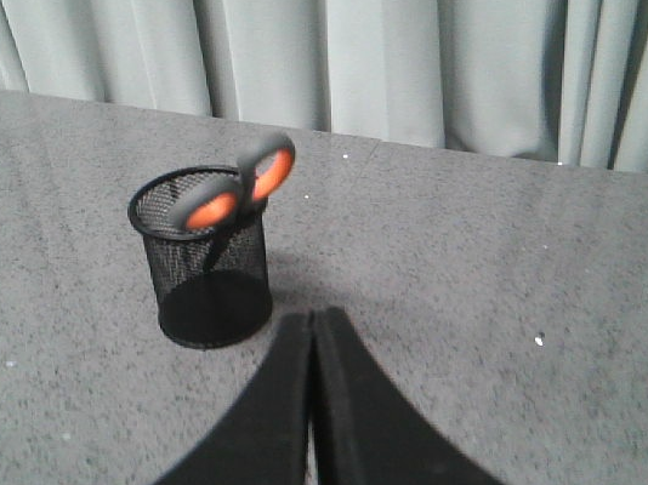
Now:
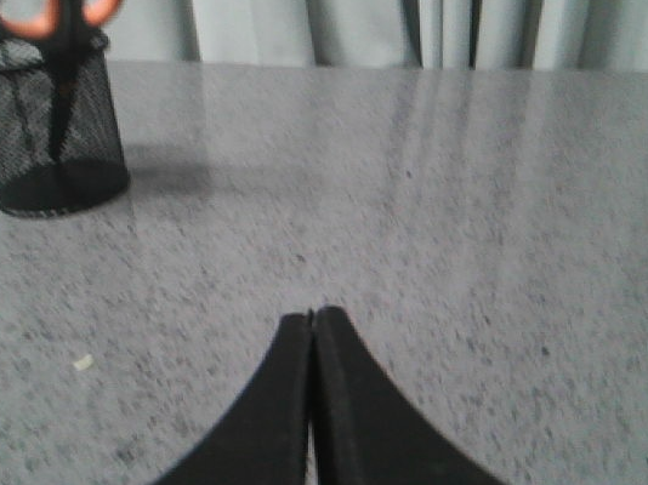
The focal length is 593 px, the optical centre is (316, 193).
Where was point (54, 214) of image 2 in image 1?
[209, 345]
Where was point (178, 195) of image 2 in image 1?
hidden
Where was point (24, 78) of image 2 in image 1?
[195, 243]
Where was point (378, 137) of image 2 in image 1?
[510, 268]
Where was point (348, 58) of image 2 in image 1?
[480, 139]
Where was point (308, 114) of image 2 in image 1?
[439, 225]
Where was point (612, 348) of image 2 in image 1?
out of view
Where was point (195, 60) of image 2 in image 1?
[327, 131]
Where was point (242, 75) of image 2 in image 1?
[372, 158]
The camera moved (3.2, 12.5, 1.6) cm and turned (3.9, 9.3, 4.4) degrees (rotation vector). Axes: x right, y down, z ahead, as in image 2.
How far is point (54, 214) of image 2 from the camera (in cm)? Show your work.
Match in image 1: (209, 345)
Lens distortion: small
Without the rotation = (209, 345) rotated by (-3.9, -9.3, -4.4) degrees = (117, 409)
Shift in y = 409 - 214 = 195 px
Pixels from centre = 409 - 193 = 216 px
Depth = (focal length * move down - pixels from centre * move ahead) / shift = (593 * 12.5 - 216 * 1.6) / 195 = (7412.5 - 345.6) / 195 = 7066.9 / 195 = 36.2 cm
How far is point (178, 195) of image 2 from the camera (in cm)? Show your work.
Match in image 1: hidden, so can't triangulate
Depth ~ 38.4 cm
